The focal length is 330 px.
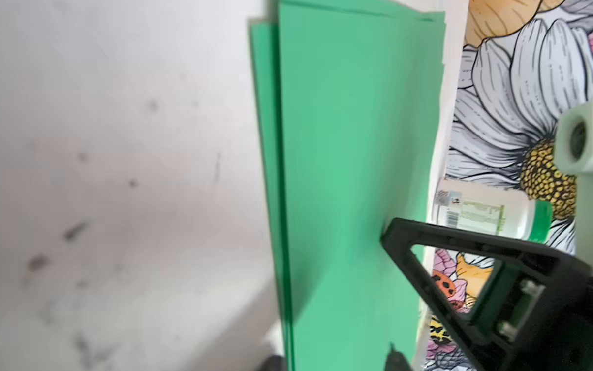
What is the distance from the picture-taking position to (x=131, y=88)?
50mm

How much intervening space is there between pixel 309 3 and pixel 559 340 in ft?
0.52

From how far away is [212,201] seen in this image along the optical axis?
67mm

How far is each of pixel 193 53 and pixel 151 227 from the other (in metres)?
0.03

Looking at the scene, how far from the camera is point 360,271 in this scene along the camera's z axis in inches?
6.08

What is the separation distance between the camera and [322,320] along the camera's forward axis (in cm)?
12.3

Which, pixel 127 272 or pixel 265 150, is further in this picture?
pixel 265 150

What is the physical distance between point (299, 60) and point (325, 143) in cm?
2.6

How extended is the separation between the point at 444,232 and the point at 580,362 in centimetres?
7.2

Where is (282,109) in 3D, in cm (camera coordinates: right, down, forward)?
(-0.3, -1.7, 7.9)

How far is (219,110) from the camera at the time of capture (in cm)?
6.5

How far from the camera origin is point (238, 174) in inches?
2.84

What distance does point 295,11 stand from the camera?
77mm

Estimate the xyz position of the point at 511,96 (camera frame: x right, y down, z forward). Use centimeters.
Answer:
(26.1, -10.1, 37.2)

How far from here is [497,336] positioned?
0.471ft

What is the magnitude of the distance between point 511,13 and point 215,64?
0.41 meters

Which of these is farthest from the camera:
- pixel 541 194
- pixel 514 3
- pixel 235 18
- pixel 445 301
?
pixel 541 194

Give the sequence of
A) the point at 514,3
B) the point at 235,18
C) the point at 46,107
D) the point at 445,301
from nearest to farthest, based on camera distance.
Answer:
the point at 46,107 < the point at 235,18 < the point at 445,301 < the point at 514,3

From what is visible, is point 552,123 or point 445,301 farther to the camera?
point 552,123

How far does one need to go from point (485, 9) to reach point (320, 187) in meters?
0.38

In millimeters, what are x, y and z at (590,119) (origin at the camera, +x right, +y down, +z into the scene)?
(142, -30, 143)

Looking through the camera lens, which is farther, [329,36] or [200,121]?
[329,36]

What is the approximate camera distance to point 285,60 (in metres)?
0.08
